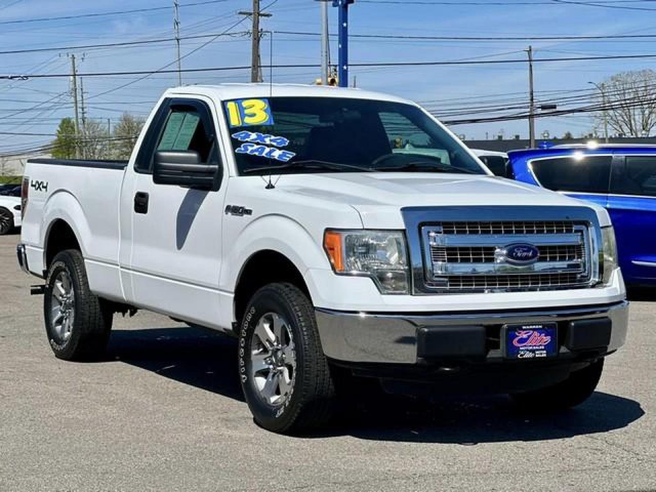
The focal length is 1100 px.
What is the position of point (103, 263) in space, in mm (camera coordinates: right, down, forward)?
(-1617, 123, 7938)

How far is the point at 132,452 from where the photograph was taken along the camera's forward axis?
568cm

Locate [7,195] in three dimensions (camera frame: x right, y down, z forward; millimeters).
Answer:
(-9518, -1506, 32781)

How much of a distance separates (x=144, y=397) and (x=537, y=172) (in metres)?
7.51

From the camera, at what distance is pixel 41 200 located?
8961 millimetres

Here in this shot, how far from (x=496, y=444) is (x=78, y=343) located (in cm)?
363

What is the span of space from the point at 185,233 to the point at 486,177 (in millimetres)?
1927

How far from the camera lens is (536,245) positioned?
578cm

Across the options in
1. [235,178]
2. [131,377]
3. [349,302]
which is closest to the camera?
[349,302]

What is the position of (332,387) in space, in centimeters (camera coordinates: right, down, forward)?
(2, 75, 582)

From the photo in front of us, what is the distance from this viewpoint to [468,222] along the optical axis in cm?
562

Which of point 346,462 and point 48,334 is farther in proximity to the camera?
point 48,334

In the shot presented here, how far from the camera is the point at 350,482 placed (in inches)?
203

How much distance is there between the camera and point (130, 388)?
752 cm

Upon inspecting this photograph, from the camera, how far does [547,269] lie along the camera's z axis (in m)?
5.80

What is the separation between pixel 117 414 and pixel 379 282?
2040mm

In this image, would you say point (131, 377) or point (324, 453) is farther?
point (131, 377)

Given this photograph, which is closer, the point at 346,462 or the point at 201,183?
the point at 346,462

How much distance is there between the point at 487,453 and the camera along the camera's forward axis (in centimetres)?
576

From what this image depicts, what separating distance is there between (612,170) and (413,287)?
8.02 m

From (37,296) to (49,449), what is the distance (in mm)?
7620

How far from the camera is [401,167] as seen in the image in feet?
22.5

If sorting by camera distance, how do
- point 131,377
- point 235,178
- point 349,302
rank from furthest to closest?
1. point 131,377
2. point 235,178
3. point 349,302
